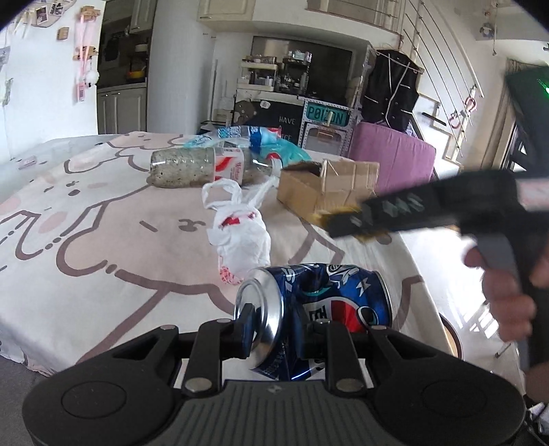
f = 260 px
Prompt: Camera distance of pixel 130,107 (meters)?
Response: 1.89 metres

Prompt: What's the distance between pixel 440,145 and pixel 167,183 (meters)?
Response: 2.33 metres

Prompt: How far is pixel 376,317 located from pixel 230,122 (meters)?
Response: 2.35 metres

Prompt: depth of pixel 230,122
Use meters.
Response: 2.10 metres

Prompt: Is pixel 167,80 more than 0.7 metres from where the picture was taken? Yes or no?
Response: Yes

Prompt: Roughly how far is pixel 409,123 from pixel 130,107 in the actual scene (meters)?
Response: 2.53 metres

Prompt: How much depth separates pixel 167,183 from pixel 409,123 (meters)?
Response: 1.35 metres

Prompt: For this image, is pixel 440,145 less than 4 metres away from the camera? Yes or no?
Response: Yes

